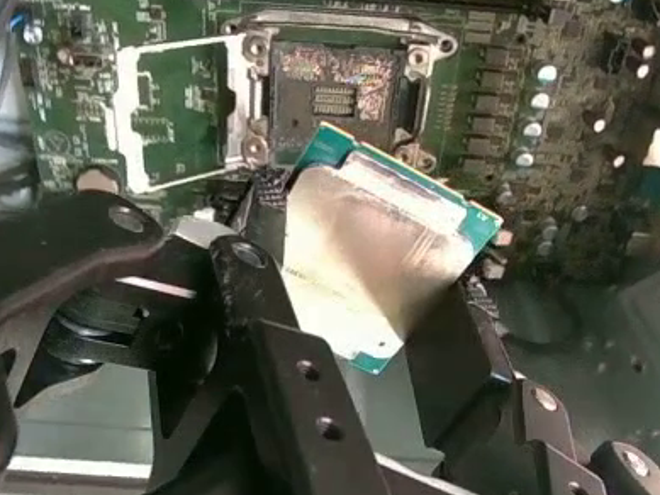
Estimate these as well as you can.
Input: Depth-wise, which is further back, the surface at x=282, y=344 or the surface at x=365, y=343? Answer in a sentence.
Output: The surface at x=365, y=343 is more distant.
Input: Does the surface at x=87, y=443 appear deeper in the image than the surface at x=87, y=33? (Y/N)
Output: N.
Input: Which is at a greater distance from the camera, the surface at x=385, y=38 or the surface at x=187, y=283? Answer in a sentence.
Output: The surface at x=385, y=38 is more distant.
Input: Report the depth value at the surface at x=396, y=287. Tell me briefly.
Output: 15.0 cm from the camera.
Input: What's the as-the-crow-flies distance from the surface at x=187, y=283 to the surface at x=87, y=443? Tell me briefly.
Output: Best guess: 16.4 cm.
